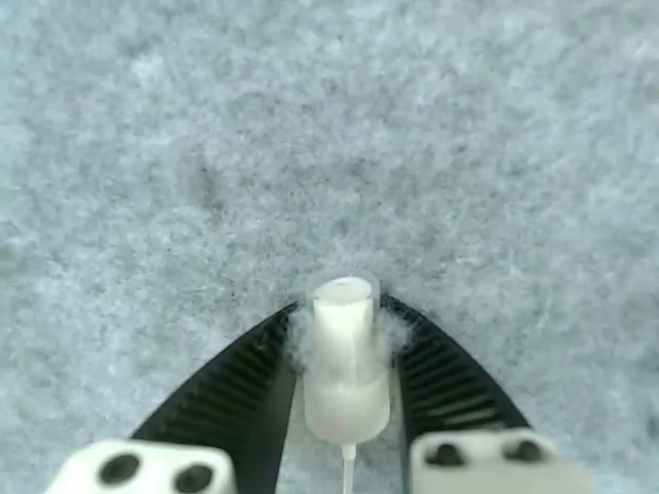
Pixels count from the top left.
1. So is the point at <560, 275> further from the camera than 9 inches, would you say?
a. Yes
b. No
b
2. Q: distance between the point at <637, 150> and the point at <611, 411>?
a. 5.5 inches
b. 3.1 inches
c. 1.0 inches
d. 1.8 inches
b
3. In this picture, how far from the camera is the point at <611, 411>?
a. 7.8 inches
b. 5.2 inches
b
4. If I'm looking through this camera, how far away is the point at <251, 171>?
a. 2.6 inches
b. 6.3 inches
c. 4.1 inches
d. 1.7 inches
c
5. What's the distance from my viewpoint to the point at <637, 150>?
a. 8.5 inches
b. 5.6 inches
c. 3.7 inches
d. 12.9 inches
c
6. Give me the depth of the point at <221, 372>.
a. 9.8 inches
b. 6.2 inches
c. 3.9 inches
c
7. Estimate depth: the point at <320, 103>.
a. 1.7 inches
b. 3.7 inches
b
